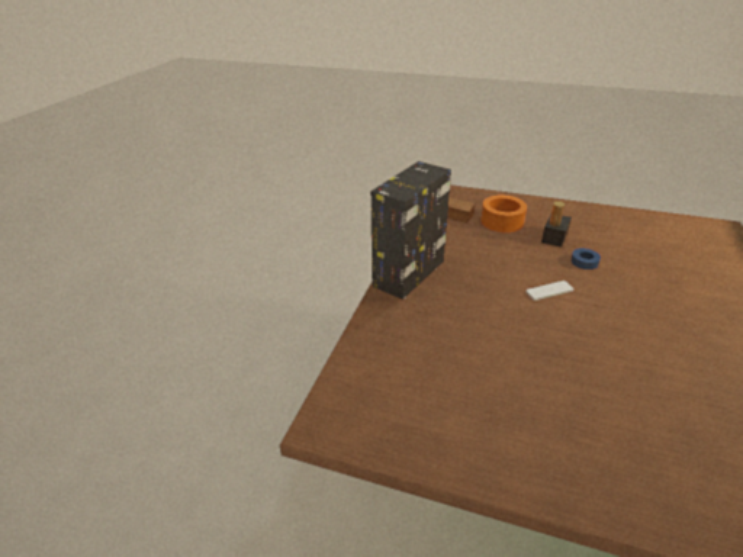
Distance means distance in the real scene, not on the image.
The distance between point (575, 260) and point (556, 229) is 4 inches.
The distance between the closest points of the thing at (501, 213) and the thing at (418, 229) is 7 inches.
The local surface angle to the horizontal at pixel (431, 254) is 90°.
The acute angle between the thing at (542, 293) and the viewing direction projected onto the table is 71°.
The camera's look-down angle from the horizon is 36°.
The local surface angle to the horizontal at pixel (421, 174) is 0°.
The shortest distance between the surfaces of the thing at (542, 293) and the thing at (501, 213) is 9 inches.
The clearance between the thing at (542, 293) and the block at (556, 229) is 6 inches.
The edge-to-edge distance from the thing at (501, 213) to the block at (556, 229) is 2 inches.
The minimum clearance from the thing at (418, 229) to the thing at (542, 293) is 8 inches.
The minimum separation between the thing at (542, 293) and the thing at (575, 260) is 3 inches.
